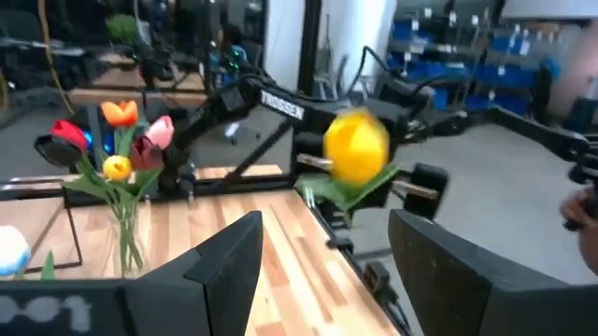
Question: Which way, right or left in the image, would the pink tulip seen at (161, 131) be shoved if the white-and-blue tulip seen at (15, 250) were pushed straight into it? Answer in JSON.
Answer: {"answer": "right"}

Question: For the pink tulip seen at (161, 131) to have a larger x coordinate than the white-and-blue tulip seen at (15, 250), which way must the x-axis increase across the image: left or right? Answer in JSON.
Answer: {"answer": "right"}

